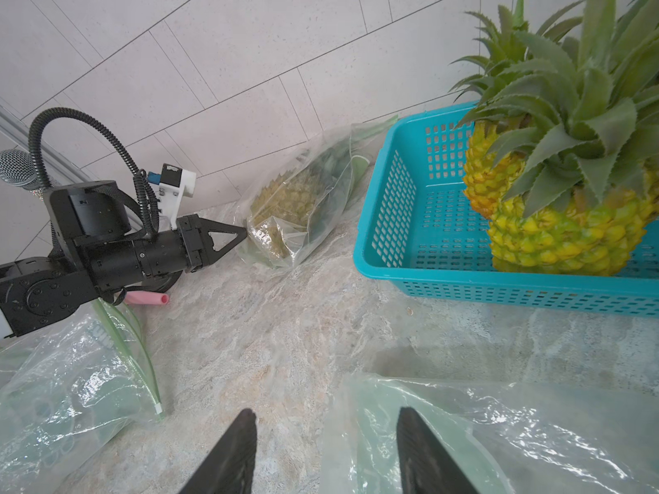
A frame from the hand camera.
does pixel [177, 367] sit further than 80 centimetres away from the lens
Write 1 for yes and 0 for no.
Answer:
0
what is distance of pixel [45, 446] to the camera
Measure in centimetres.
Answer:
44.1 centimetres
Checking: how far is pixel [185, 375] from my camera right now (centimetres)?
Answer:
45.9 centimetres
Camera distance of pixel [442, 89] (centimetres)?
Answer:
47.1 centimetres
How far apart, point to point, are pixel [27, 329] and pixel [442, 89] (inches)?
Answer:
24.5 inches
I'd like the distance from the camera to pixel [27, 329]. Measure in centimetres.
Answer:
27.8 centimetres
